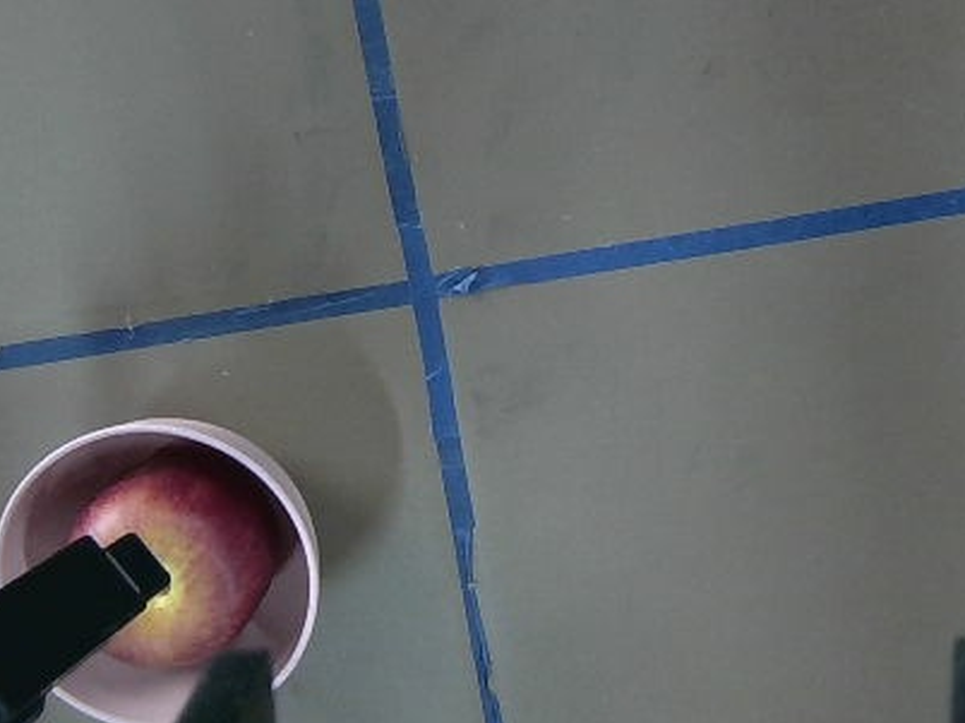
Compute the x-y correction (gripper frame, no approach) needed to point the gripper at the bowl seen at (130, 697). 16.1 cm to the left / 12.8 cm down
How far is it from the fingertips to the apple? ~27.0 cm
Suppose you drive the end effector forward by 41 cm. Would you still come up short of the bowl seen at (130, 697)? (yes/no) no
